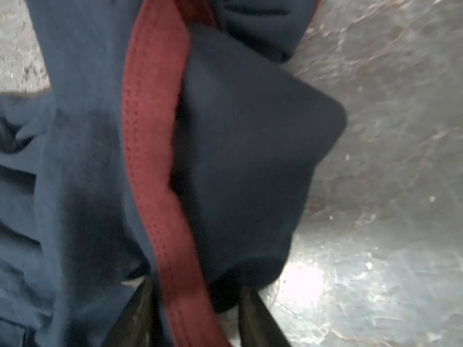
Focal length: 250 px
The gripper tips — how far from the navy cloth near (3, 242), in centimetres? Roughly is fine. 16
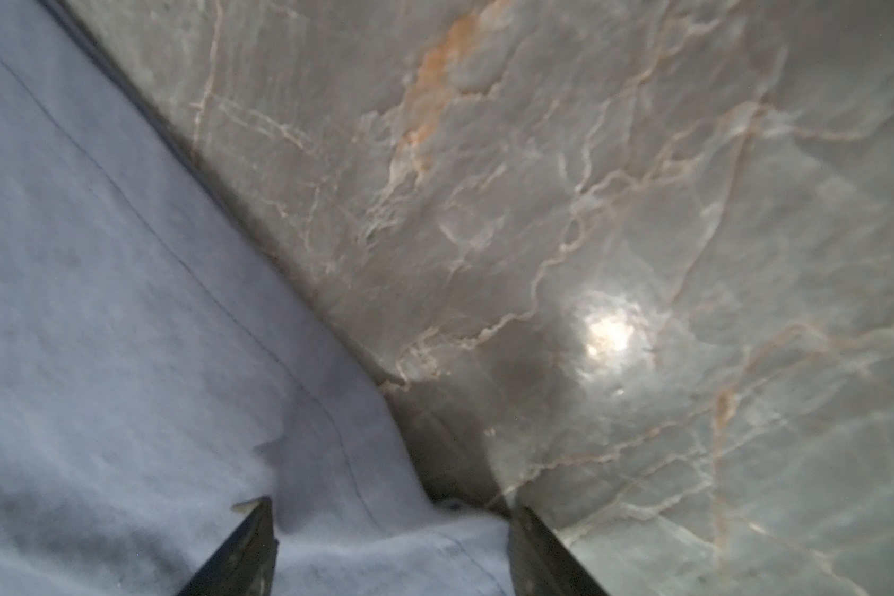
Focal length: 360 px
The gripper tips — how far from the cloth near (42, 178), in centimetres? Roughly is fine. 12
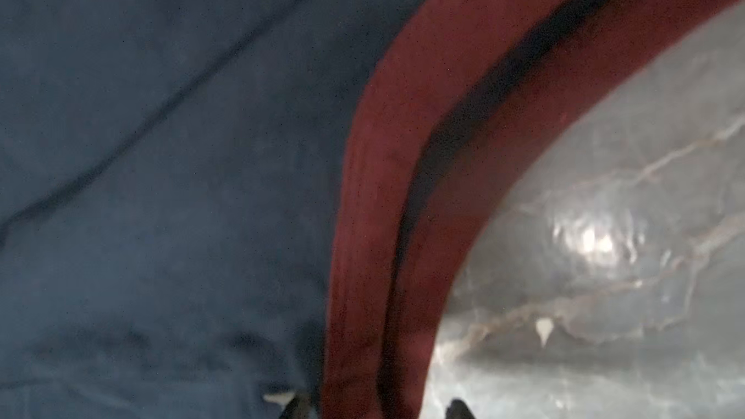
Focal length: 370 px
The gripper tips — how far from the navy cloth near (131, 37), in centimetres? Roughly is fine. 10
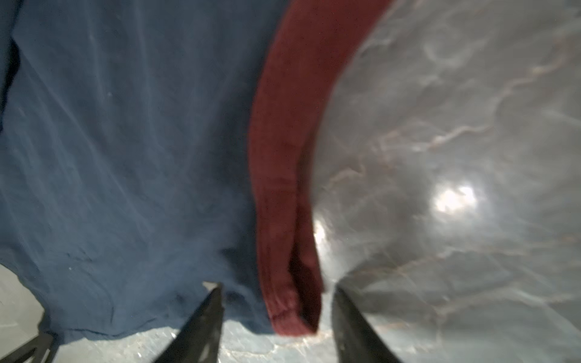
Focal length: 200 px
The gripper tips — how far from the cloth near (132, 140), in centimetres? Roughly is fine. 10
